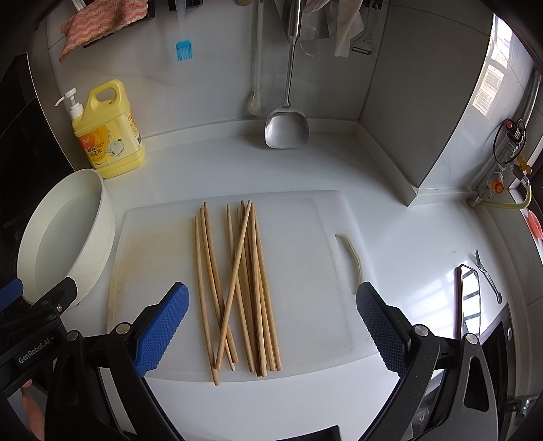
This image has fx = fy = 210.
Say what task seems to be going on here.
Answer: A two-fingered gripper seems to be handling or gathering wooden chopsticks on a board.
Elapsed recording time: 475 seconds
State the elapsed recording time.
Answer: 475 seconds
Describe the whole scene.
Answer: A kitchen counter holds a pale board with a group of wooden sticks that look like chopsticks, and a two-fingered gripper reaches in from the bottom. A large white bowl and a pump bottle are on the left, while utensils hang along the back wall. On the right are a phone-like dark object, a small fork and some metal pipe fittings.
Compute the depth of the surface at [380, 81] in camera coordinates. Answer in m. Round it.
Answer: 0.35 m
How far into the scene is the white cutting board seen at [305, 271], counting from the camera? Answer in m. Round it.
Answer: 0.27 m
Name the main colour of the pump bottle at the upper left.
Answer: Yellow
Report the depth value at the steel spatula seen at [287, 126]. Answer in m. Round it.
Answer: 0.39 m
